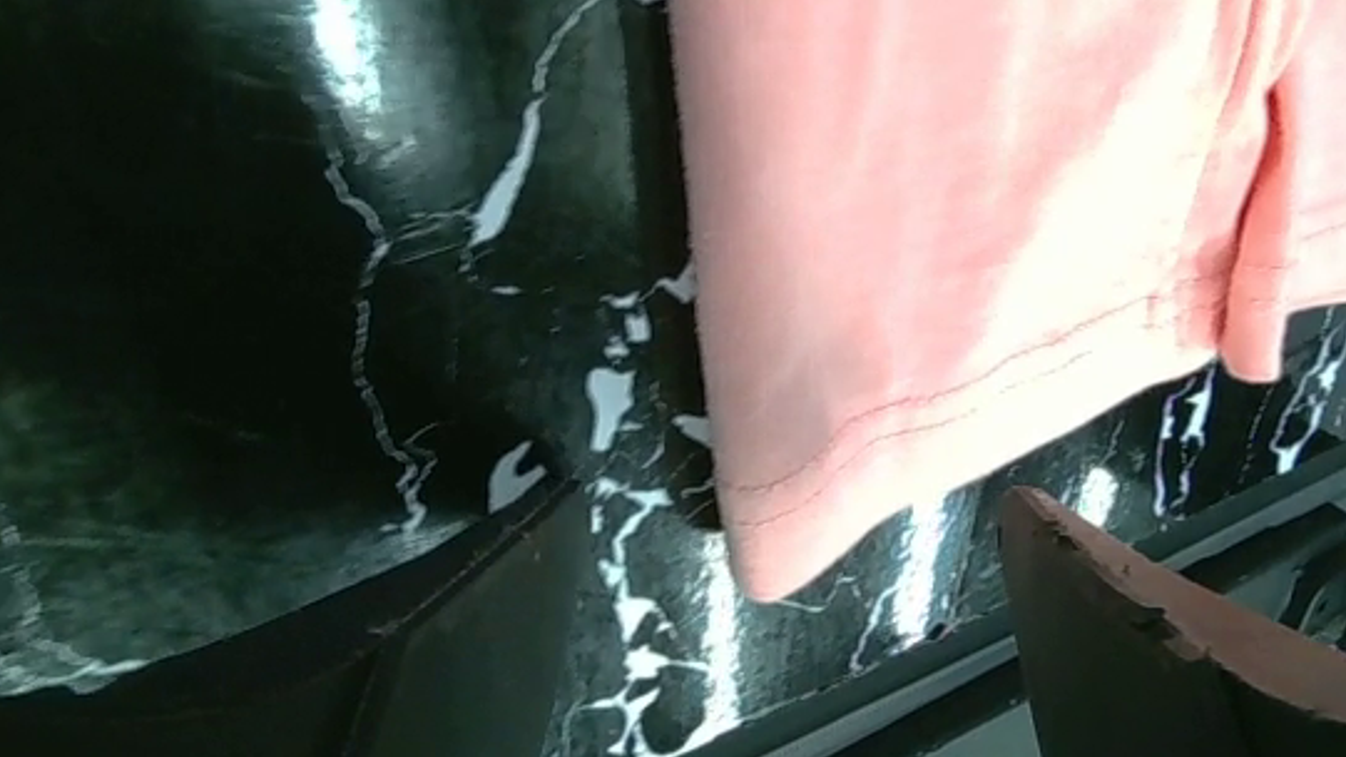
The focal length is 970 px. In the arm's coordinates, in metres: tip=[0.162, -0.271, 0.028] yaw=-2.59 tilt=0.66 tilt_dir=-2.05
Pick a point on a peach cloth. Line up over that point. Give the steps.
Peach cloth: at (1078, 83)
Where the gripper would land: (745, 480)
Offset right in the picture ≈ 0.063 m
Offset up in the picture ≈ 0.055 m
Picture right, in the arm's axes = (cos(yaw), sin(yaw)) = (cos(-2.59), sin(-2.59)) = (-0.852, -0.524)
Picture up, in the arm's axes = (-sin(yaw), cos(yaw)) = (0.524, -0.852)
Move = offset right · picture right + offset up · picture up = 0.063 · (-0.852, -0.524) + 0.055 · (0.524, -0.852) = (-0.025, -0.080) m
Goal = tip + move = (0.162, -0.271) + (-0.025, -0.080) = (0.137, -0.351) m
Distance to move = √((-0.025)² + (-0.080)²) = 0.084 m
Lined up before moving (within 0.02 m)? 0.084 ≥ 0.02, so no
